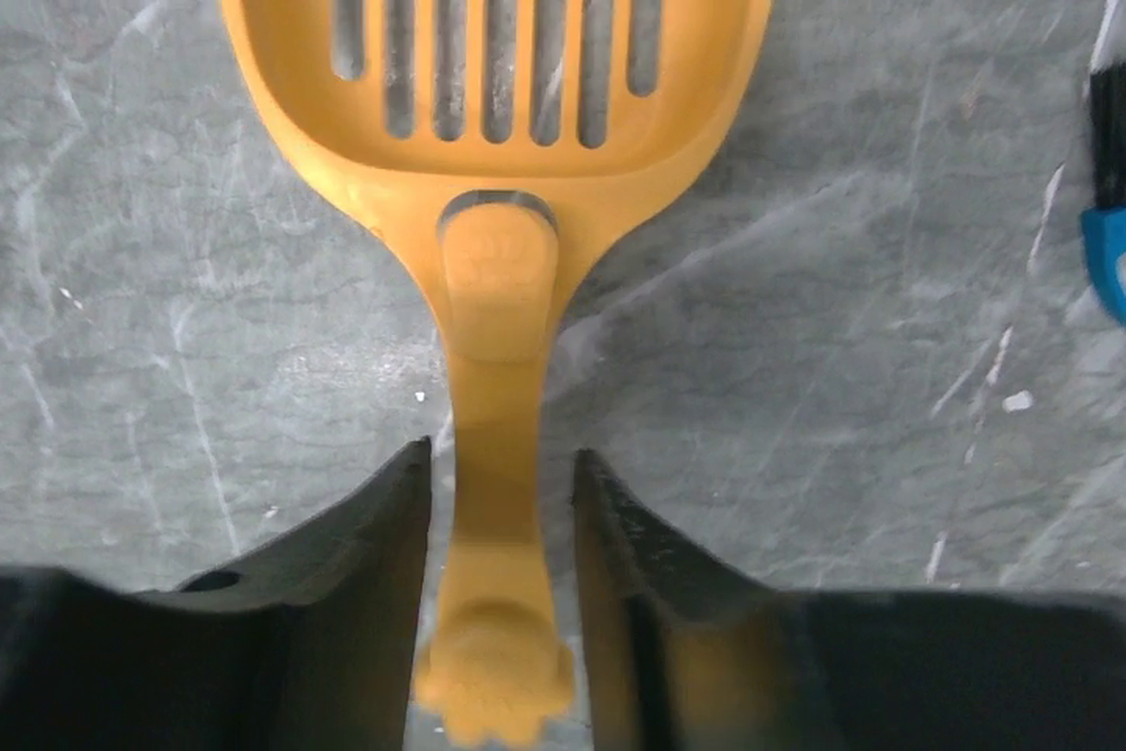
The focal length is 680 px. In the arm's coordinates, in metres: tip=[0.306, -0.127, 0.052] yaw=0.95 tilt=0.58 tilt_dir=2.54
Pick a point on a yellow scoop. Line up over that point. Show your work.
Yellow scoop: at (499, 207)
Spot straight below the gripper: (505, 458)
Gap right in the picture ≈ -0.001 m
Gap up in the picture ≈ 0.053 m
Picture right, in the arm's axes = (cos(yaw), sin(yaw)) = (cos(0.95), sin(0.95)) = (0.582, 0.813)
Picture up, in the arm's axes = (-sin(yaw), cos(yaw)) = (-0.813, 0.582)
Move = gap right × picture right + gap up × picture up = -0.001 × (0.582, 0.813) + 0.053 × (-0.813, 0.582) = (-0.044, 0.030) m
Target = tip + move = (0.306, -0.127) + (-0.044, 0.030) = (0.262, -0.097) m
Length of the move = √((-0.044)² + 0.030²) = 0.053 m
Lined up before moving (within 0.02 m)? 0.053 ≥ 0.02, so no
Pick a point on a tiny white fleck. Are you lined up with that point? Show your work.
Tiny white fleck: at (1020, 402)
Spot straight below the gripper: (505, 458)
Gap right in the picture ≈ 0.138 m
Gap up in the picture ≈ 0.001 m
Picture right, in the arm's axes = (cos(yaw), sin(yaw)) = (cos(0.95), sin(0.95)) = (0.582, 0.813)
Picture up, in the arm's axes = (-sin(yaw), cos(yaw)) = (-0.813, 0.582)
Move = gap right × picture right + gap up × picture up = 0.138 × (0.582, 0.813) + 0.001 × (-0.813, 0.582) = (0.080, 0.113) m
Target = tip + move = (0.306, -0.127) + (0.080, 0.113) = (0.386, -0.014) m
Length of the move = √(0.080² + 0.113²) = 0.138 m
Lined up (within 0.02 m)? 0.138 ≥ 0.02, so no
